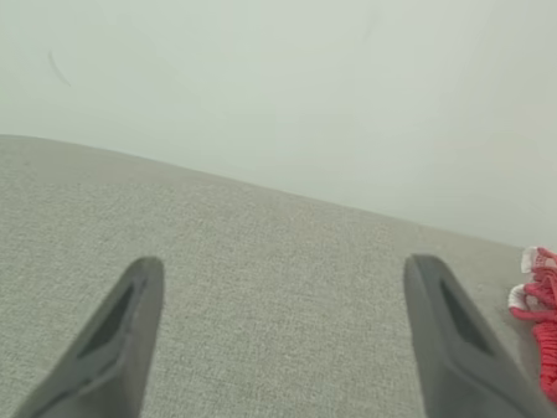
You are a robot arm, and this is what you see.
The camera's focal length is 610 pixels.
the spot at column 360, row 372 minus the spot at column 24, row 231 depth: -7 cm
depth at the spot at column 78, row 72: 65 cm
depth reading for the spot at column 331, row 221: 45 cm
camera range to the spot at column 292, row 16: 61 cm
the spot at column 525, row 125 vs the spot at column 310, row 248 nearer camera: The spot at column 310, row 248
